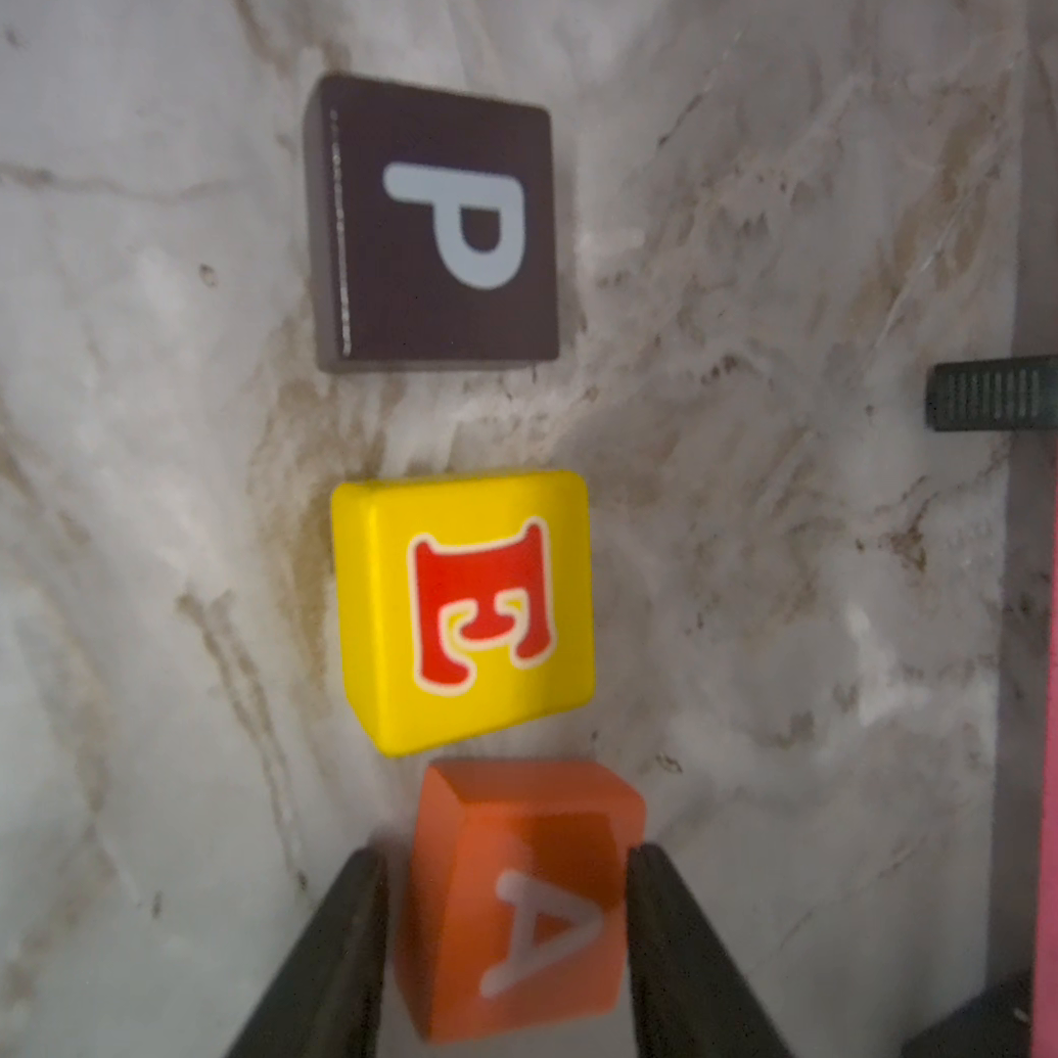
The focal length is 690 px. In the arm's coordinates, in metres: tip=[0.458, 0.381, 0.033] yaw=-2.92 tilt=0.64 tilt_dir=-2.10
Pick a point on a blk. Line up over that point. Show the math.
Blk: pixel (518, 930)
Where the gripper would land: (513, 887)
Error right in the picture ≈ -0.002 m
Error up in the picture ≈ -0.003 m
Picture right, in the arm's axes = (cos(yaw), sin(yaw)) = (cos(-2.92), sin(-2.92)) = (-0.976, -0.220)
Picture up, in the arm's axes = (-sin(yaw), cos(yaw)) = (0.220, -0.976)
Move = error right · picture right + error up · picture up = -0.002 · (-0.976, -0.220) + (-0.003) · (0.220, -0.976) = (0.001, 0.003) m
New position = tip + move = (0.458, 0.381) + (0.001, 0.003) = (0.459, 0.384) m
Distance to move = √(0.001² + 0.003²) = 0.003 m
Already lined up (within 0.02 m)? 0.003 < 0.02, so yes
